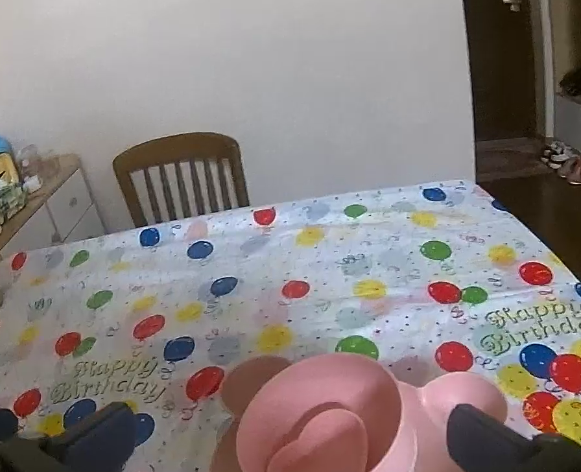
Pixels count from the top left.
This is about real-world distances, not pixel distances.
How far is the spot at pixel x=569, y=16 to the spot at pixel x=231, y=236? Reply in plain English.
Answer:
The distance of the spot at pixel x=569, y=16 from the spot at pixel x=231, y=236 is about 9.8 feet.
As seen in the photo, which lies farther from the camera: the spot at pixel x=522, y=286 or the spot at pixel x=349, y=457? Reply in plain English.
Answer:
Checking the spot at pixel x=522, y=286 against the spot at pixel x=349, y=457, the farther from the camera turns out to be the spot at pixel x=522, y=286.
What's the length of the vector from the spot at pixel x=89, y=200 to the spot at pixel x=349, y=457? Reply in plain English.
Answer:
The estimated distance from the spot at pixel x=349, y=457 to the spot at pixel x=89, y=200 is 4.7 feet.
what is distance of the spot at pixel x=521, y=82 to the camera
Reply in plain English.
Answer:
The z-distance from the camera to the spot at pixel x=521, y=82 is 9.8 feet.
Give me the range from the camera to the spot at pixel x=569, y=16. Reply in plain English.
Answer:
Looking through the camera, the spot at pixel x=569, y=16 is about 8.4 feet away.
